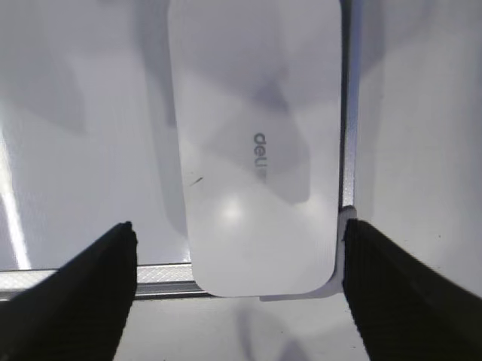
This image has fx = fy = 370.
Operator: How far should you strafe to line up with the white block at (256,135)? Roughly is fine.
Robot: right by 7 mm
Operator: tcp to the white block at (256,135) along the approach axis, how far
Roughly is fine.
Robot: 35 mm
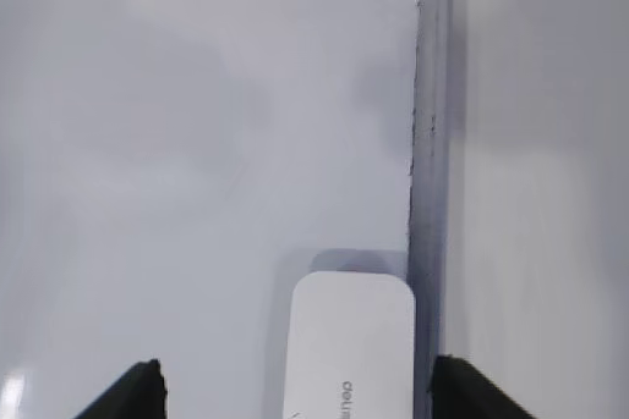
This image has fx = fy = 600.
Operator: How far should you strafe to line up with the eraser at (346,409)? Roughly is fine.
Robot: right by 27 mm
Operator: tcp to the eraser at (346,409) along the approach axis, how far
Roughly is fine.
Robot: 129 mm
